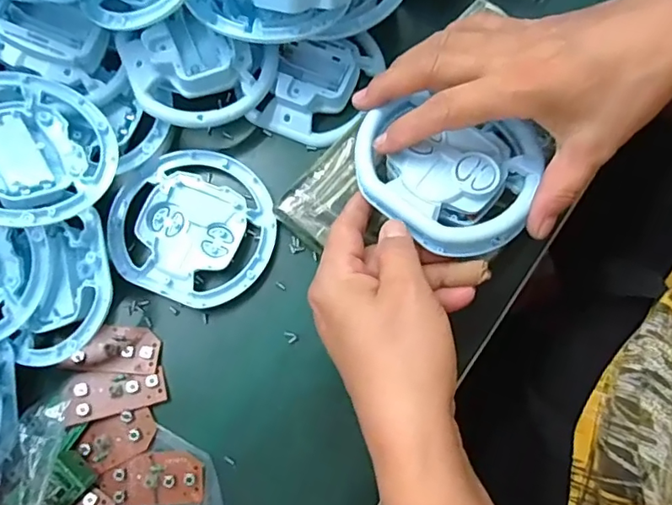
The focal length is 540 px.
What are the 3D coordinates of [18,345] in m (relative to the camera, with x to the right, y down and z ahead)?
(-0.195, 0.057, 0.320)

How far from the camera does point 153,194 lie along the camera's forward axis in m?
0.346

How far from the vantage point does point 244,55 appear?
347mm

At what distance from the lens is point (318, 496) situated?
0.318 metres

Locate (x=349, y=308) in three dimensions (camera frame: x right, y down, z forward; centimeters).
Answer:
(0.6, 2.6, 24.9)

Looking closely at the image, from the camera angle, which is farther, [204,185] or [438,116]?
[204,185]

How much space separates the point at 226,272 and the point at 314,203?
73 mm

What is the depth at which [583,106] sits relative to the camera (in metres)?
0.263

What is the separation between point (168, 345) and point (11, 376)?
0.092 meters

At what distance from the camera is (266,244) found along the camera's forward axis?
35.0cm

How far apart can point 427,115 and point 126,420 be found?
0.814 feet

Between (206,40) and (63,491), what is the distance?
0.287 m

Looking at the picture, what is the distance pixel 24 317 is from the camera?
31.5 centimetres

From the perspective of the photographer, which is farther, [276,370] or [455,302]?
[276,370]

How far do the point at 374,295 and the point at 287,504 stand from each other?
0.151 m

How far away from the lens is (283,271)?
0.348m

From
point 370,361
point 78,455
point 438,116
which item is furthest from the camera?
point 78,455

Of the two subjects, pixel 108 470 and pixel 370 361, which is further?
pixel 108 470

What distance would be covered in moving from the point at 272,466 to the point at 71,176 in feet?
0.695

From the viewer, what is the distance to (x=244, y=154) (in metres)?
0.368

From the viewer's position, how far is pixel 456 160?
0.307m

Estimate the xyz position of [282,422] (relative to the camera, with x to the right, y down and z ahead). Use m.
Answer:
(-0.033, 0.104, 0.329)

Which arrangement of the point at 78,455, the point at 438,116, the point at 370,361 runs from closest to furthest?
the point at 370,361 → the point at 438,116 → the point at 78,455
